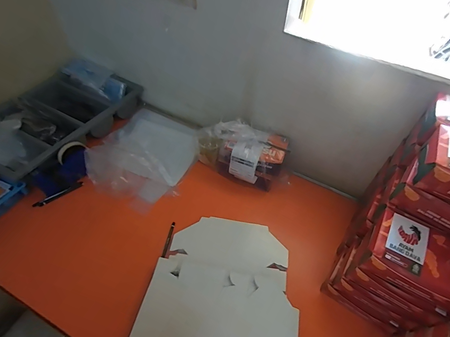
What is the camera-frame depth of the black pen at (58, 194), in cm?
79.6
